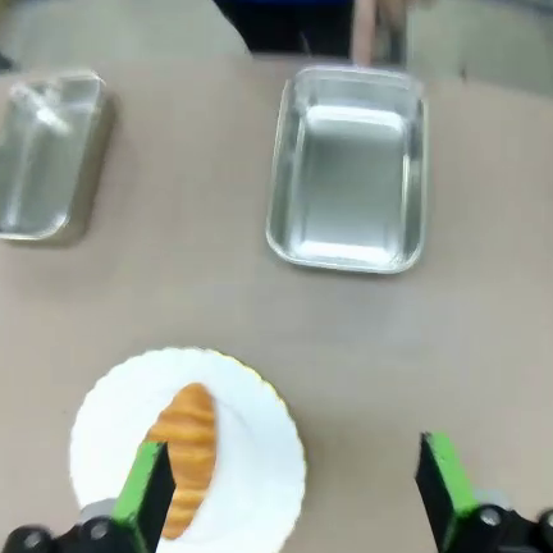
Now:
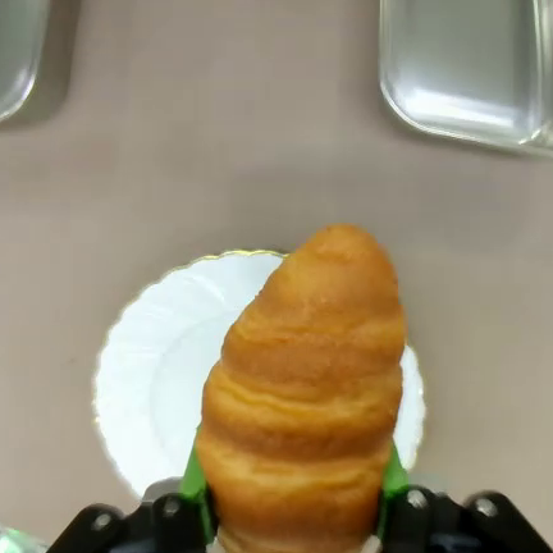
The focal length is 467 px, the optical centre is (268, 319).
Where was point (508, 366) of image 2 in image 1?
[375, 431]
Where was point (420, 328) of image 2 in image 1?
[304, 399]
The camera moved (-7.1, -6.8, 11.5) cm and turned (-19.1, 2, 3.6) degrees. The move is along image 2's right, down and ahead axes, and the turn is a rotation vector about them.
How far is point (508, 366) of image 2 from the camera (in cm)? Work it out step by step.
Same point in image 1: (375, 431)
Lens distortion: too large to triangulate
Depth ≈ 25.8 cm
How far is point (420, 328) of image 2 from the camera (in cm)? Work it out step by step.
Same point in image 1: (304, 399)
Lens distortion: too large to triangulate
Depth ≈ 25.8 cm
